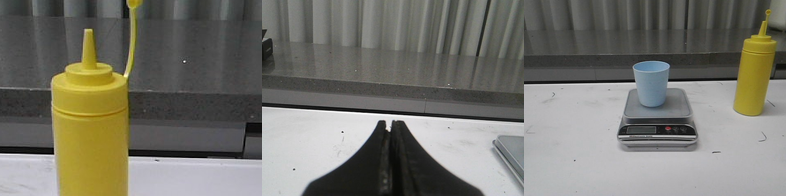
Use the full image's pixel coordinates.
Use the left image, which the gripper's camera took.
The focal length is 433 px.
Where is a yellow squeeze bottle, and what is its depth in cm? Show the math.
Position in the image: (89, 170)
Edges: (52, 126), (129, 131)
Span in pixels = √((129 - 52)² + (131 - 126)²) = 77 px
Physical span ≈ 6.2 cm
Depth = focal length × physical span / span in pixels = 433 × 6.2 / 77 = 34.9 cm
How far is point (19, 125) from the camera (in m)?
0.591
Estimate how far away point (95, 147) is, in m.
0.340
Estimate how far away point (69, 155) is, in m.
0.345
